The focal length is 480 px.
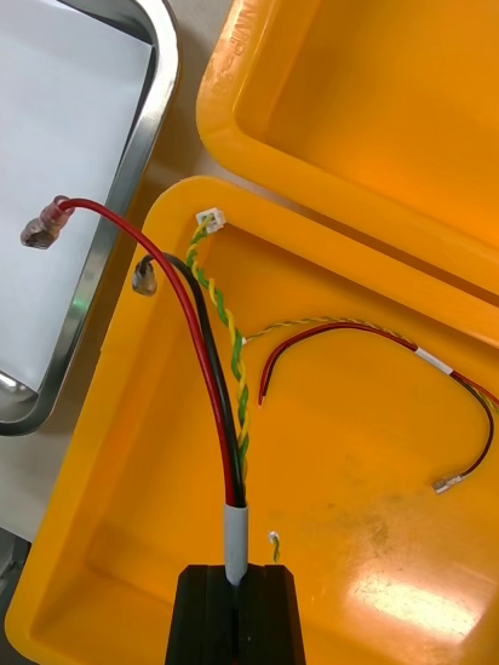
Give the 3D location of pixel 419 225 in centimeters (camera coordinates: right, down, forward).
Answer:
(6.7, -4.2, 19.0)

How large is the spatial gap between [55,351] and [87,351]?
28 millimetres

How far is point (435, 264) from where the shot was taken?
19.2cm

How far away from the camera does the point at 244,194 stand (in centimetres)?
19.5

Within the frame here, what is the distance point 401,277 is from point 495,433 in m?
0.136

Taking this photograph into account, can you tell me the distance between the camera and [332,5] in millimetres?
231

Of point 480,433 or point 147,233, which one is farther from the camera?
point 480,433

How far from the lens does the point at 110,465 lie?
0.944 feet

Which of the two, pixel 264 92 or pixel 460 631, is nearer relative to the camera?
pixel 264 92

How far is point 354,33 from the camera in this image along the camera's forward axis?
0.764ft

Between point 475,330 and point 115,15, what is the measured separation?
22.6 centimetres

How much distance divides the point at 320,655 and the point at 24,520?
0.770 ft

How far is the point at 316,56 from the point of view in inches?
9.35

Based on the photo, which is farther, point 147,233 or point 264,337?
point 264,337

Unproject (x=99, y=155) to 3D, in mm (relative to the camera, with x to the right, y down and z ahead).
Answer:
(-82, -97, 262)

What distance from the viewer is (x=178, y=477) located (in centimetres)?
30.9

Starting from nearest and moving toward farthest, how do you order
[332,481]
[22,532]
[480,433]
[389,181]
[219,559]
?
[389,181] < [480,433] < [332,481] < [219,559] < [22,532]

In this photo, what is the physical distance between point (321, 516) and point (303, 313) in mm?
133

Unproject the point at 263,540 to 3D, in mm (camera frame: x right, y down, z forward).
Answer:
(9, 138, 312)

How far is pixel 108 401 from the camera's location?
0.228 metres

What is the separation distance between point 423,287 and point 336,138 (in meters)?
0.098

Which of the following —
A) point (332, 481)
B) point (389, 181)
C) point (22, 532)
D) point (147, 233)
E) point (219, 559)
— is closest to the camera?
point (147, 233)

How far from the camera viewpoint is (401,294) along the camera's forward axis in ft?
0.648
